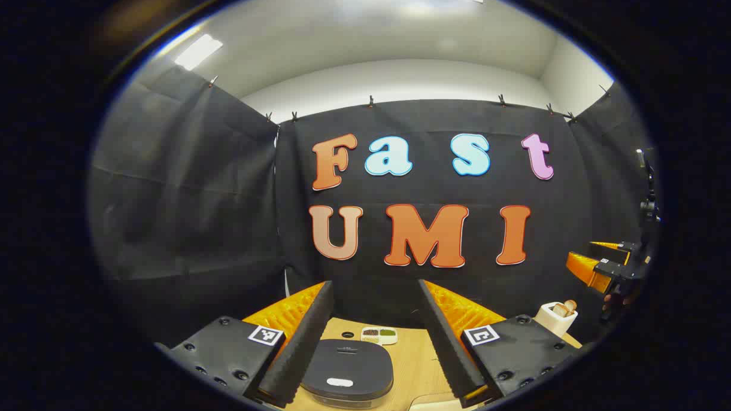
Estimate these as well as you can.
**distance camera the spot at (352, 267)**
About 0.895 metres.

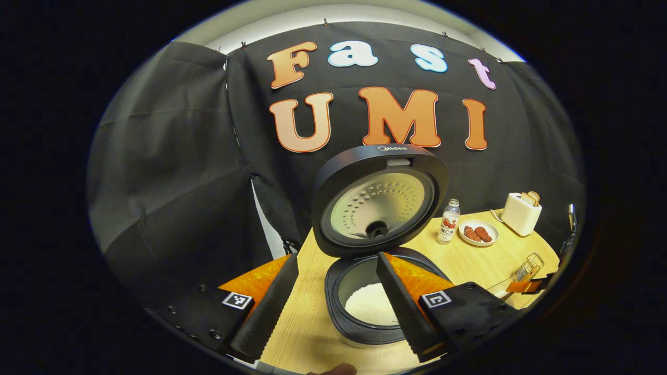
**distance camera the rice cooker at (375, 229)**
About 0.286 metres.

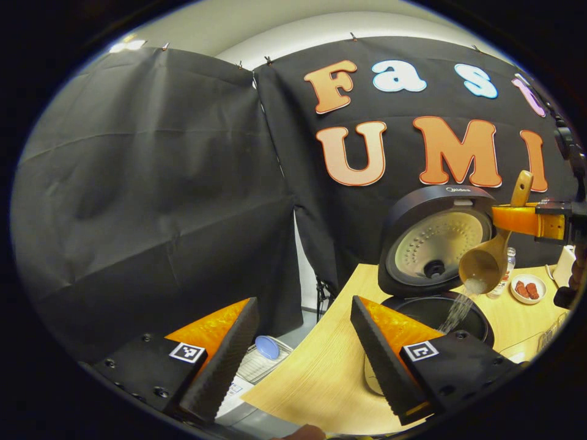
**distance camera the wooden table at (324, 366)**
About 0.334 metres.

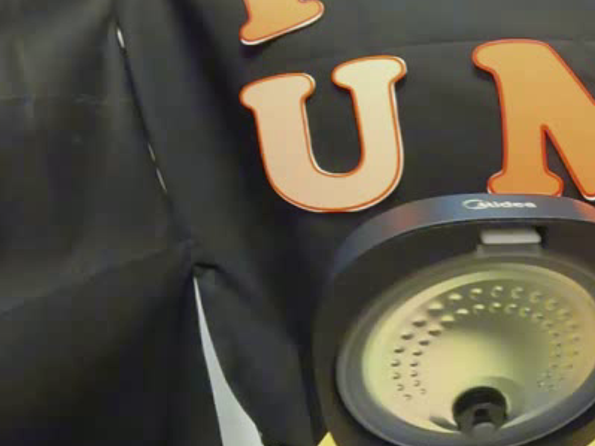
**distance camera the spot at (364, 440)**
About 0.314 metres.

